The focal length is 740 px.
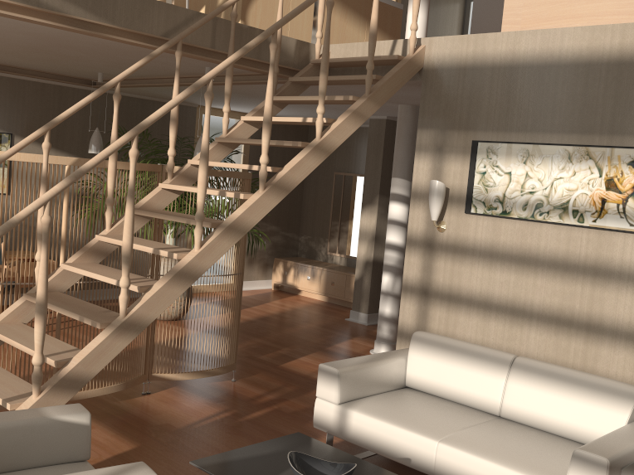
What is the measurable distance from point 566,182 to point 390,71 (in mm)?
1422

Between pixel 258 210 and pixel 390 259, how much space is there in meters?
2.95

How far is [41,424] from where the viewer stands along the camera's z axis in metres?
3.07

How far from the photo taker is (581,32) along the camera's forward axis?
4326 millimetres

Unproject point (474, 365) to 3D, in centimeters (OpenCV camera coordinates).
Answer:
(93, 76, 431)

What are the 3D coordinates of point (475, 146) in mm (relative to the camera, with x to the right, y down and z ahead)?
(1047, -605, 4824)

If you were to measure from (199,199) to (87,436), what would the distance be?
4.46ft

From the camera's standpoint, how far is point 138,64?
15.2ft

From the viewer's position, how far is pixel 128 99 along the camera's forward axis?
8636mm

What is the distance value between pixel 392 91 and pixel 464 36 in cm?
61

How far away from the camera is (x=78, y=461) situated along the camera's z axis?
10.4 ft

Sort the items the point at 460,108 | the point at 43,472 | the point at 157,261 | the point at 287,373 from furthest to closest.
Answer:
1. the point at 287,373
2. the point at 157,261
3. the point at 460,108
4. the point at 43,472

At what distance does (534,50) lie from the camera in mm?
4541

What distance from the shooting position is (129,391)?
5366 mm

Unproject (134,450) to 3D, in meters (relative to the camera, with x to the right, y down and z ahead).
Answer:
(-1.05, 1.23, 4.29)

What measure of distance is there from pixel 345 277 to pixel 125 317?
5.85 meters

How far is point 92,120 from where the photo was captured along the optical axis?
329 inches

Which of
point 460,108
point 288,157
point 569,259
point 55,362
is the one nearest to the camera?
point 55,362

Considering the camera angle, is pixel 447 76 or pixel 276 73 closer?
pixel 447 76

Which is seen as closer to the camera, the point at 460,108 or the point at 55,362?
the point at 55,362

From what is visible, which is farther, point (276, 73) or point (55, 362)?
point (276, 73)

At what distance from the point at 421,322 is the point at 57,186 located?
2722 millimetres

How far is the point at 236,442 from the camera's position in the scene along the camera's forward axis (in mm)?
4539
